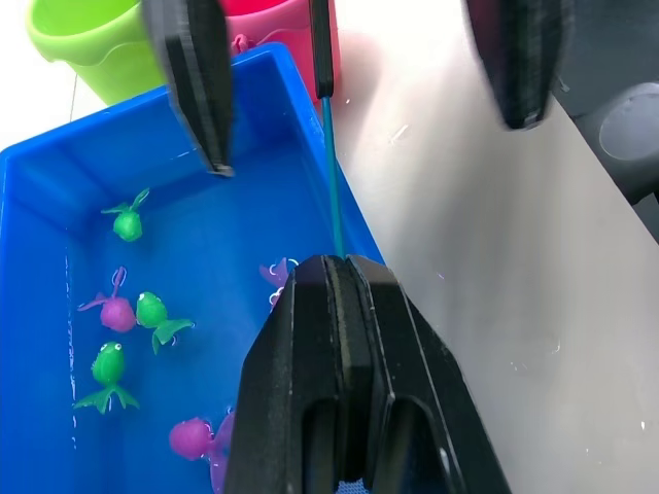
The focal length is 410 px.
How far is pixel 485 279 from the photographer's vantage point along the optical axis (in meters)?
0.230

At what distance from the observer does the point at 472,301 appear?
0.226 metres

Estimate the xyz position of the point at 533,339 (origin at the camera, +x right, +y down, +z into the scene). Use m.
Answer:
(0.110, 0.048, 0.210)

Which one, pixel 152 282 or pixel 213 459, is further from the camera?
pixel 152 282

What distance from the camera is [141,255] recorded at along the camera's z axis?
265mm

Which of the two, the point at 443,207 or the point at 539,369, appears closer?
the point at 539,369

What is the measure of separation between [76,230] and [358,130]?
0.681 feet

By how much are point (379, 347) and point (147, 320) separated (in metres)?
0.203

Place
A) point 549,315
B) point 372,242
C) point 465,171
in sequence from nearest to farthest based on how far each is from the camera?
point 372,242, point 549,315, point 465,171

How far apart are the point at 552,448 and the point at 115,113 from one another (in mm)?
292

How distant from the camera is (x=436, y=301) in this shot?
230 mm

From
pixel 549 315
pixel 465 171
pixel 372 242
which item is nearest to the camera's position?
pixel 372 242

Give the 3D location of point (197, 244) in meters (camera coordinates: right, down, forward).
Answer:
(-0.081, -0.001, 0.260)

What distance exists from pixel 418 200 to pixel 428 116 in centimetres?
7.2

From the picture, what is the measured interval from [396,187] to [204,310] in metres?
0.144

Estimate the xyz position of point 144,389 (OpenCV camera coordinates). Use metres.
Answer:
(-0.097, 0.078, 0.220)

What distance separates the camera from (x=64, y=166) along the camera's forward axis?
9.94 inches

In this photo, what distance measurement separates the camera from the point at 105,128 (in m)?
0.241

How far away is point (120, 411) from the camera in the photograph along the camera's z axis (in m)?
0.216

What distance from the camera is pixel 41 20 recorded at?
0.283m

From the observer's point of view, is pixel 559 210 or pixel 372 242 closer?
pixel 372 242

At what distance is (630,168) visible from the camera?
33.7 cm

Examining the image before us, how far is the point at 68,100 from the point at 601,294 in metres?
0.461
